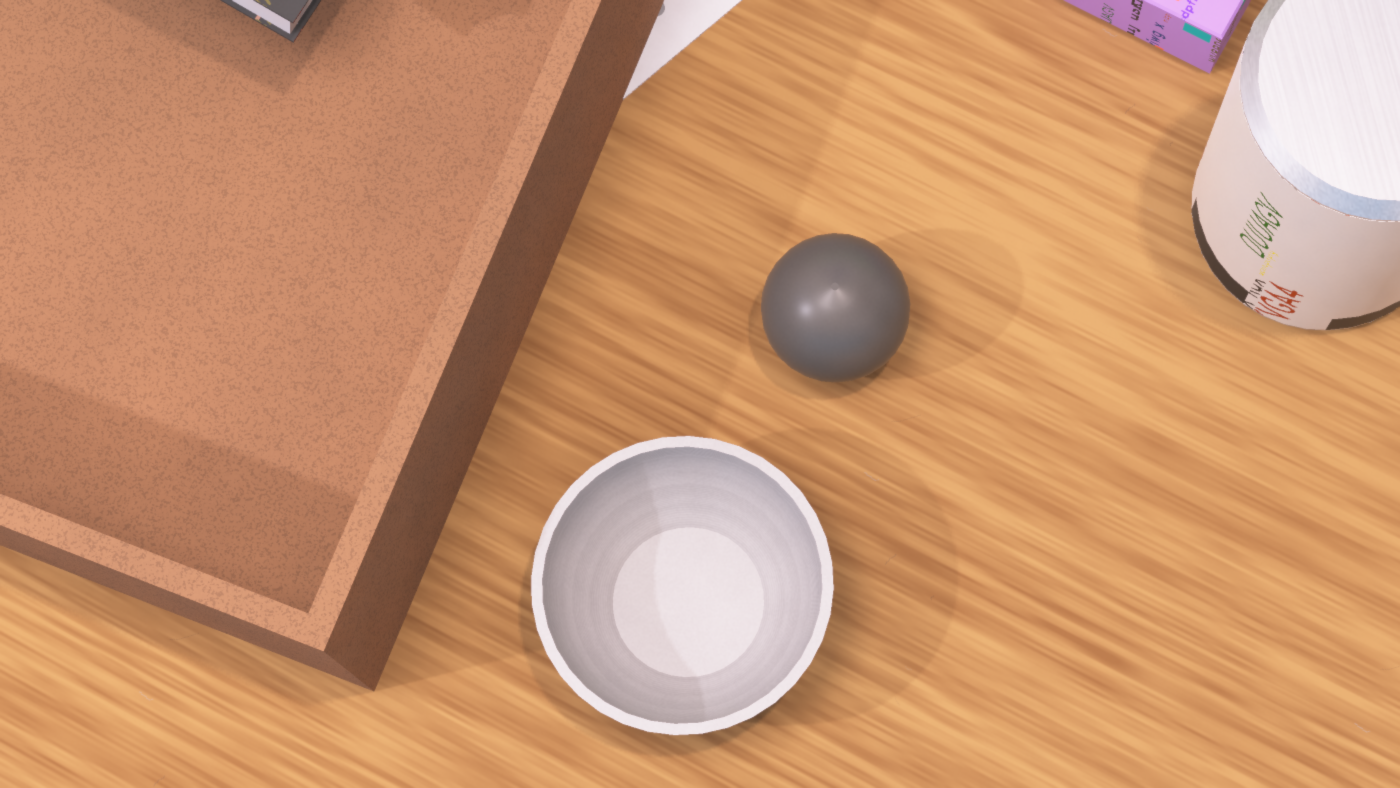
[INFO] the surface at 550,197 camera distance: 75.3 cm
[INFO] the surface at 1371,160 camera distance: 66.7 cm
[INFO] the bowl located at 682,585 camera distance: 75.8 cm
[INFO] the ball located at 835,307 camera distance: 73.6 cm
